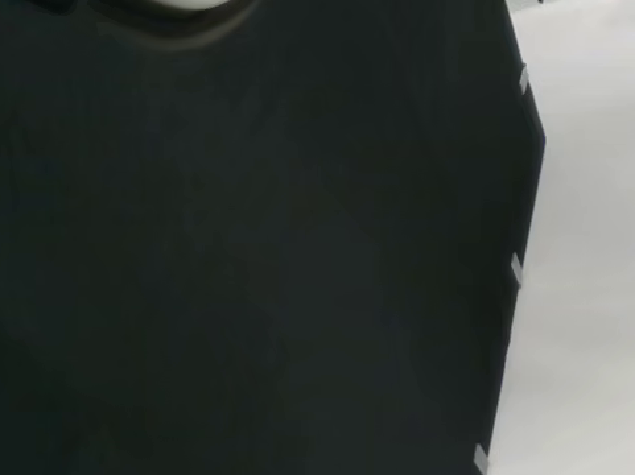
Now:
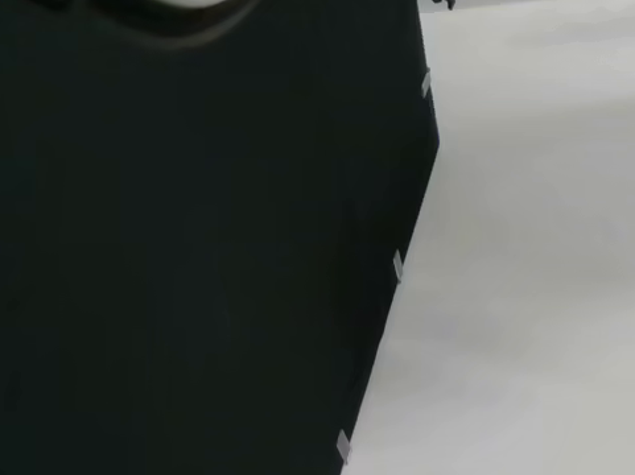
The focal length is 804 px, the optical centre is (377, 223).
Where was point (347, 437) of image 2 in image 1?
[485, 451]
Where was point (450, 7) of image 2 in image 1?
[541, 0]
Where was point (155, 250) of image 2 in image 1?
[259, 273]
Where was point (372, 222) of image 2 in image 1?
[483, 227]
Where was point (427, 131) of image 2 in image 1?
[530, 129]
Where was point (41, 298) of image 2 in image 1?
[150, 330]
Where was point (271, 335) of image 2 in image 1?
[390, 352]
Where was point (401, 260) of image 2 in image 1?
[520, 264]
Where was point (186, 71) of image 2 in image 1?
[270, 92]
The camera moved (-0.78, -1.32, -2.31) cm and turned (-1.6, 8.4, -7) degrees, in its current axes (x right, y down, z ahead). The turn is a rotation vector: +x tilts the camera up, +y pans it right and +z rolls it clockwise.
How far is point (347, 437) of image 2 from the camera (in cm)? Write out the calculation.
Same point in image 1: (485, 451)
Lens distortion: small
Without the rotation = (485, 451) rotated by (1.6, -8.4, 7) degrees = (340, 430)
Shift in x = 340 − 347 = -7 px, too small to triangulate
Estimated depth ≈ 86.8 cm
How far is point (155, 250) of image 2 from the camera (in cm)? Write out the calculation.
Same point in image 1: (259, 273)
Lens distortion: small
Without the rotation = (259, 273) rotated by (1.6, -8.4, 7) degrees = (131, 229)
Shift in x = 131 − 155 = -24 px
Pixels from centre = 131 − 377 = -246 px
Depth = (focal length × move right − pixels from centre × move ahead) ÷ shift = (804 × (-0.78) − (-246) × (-2.31)) ÷ (-24) = (-627.12 − 568.26) ÷ (-24) = -1195.38 ÷ (-24) = 49.8 cm
